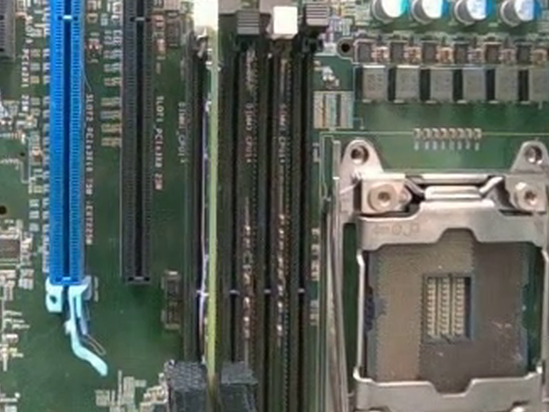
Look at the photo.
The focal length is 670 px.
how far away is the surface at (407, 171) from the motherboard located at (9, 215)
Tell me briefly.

It comes to 4.8 inches.

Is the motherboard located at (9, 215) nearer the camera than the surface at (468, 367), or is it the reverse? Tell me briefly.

Should be the motherboard located at (9, 215).

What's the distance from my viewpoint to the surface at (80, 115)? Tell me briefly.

I'd estimate 7.3 inches.

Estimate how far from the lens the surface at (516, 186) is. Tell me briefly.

That's 8.6 inches.

